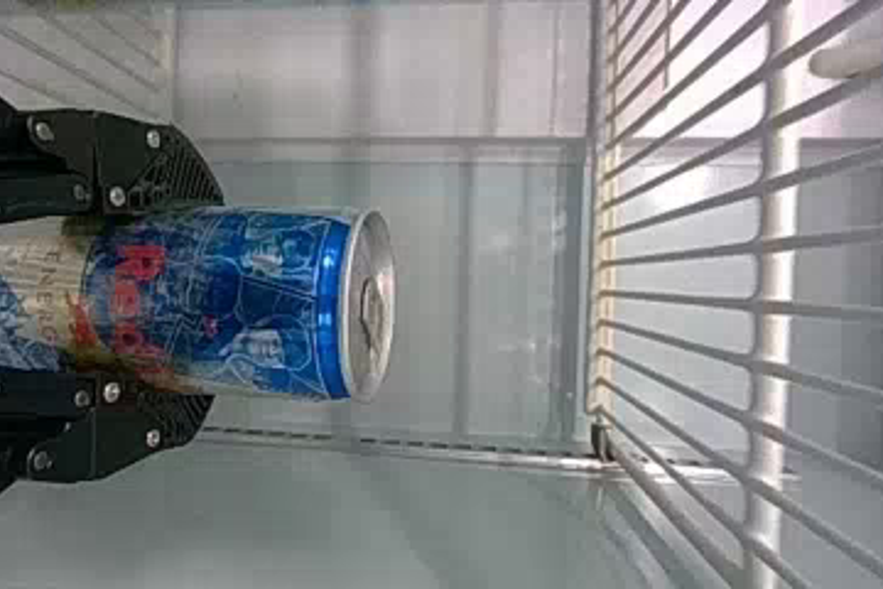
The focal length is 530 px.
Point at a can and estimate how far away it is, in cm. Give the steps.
Position in the image: (226, 300)
Edges: (167, 388), (170, 212)
Apparent size = √((170 - 167)² + (388 - 212)²) = 176 px
True size ≈ 4.7 cm
Depth = focal length · true size / apparent size = 530 · 4.7 / 176 = 14.2 cm
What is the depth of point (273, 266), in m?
0.129
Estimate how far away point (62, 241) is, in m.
0.143
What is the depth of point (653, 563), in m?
0.196
